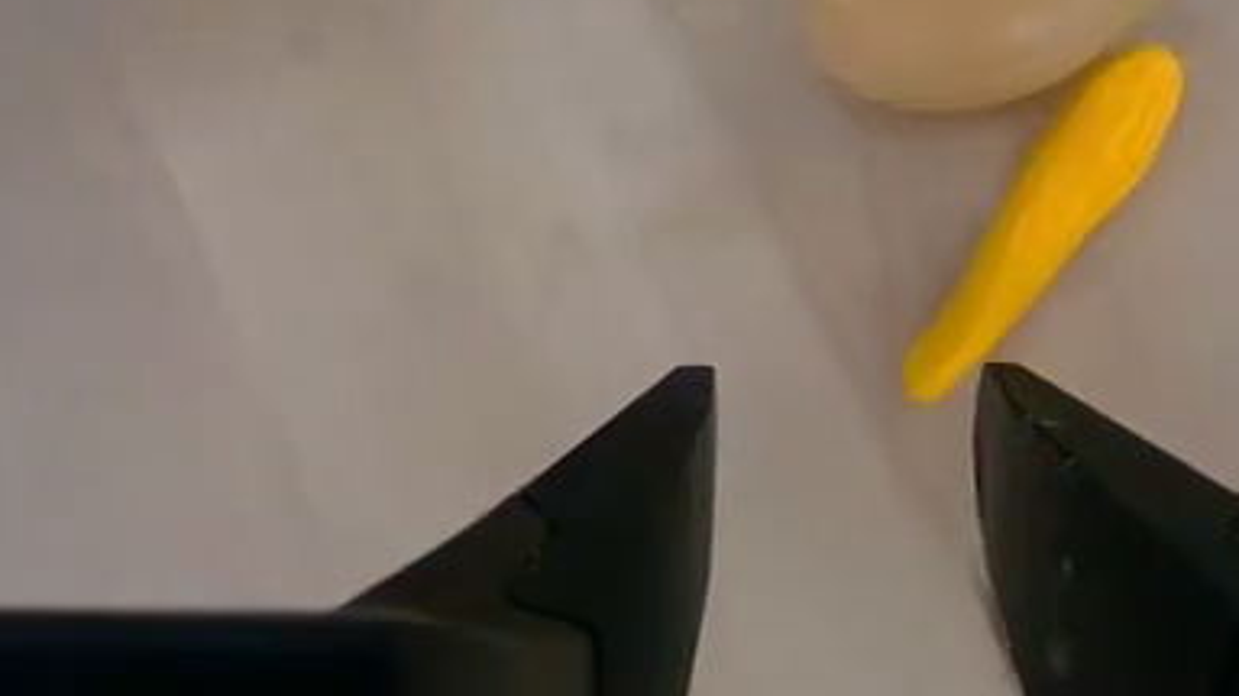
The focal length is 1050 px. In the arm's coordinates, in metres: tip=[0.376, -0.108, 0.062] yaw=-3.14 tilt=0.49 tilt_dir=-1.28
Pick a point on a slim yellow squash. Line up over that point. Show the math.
Slim yellow squash: pixel (1046, 218)
Going straight down, the gripper lands at: (879, 394)
Gap right in the image ≈ 0.027 m
Gap up in the image ≈ 0.028 m
Image right, in the arm's axes = (cos(yaw), sin(yaw)) = (cos(-3.14), sin(-3.14)) = (-1.000, -0.002)
Image up, in the arm's axes = (-sin(yaw), cos(yaw)) = (0.002, -1.000)
Move = gap right × image right + gap up × image up = 0.027 × (-1.000, -0.002) + 0.028 × (0.002, -1.000) = (-0.027, -0.028) m
New position = tip + move = (0.376, -0.108) + (-0.027, -0.028) = (0.349, -0.136) m
Distance to move = √((-0.027)² + (-0.028)²) = 0.039 m
Lined up to begin with (within 0.02 m)? 0.039 ≥ 0.02, so no
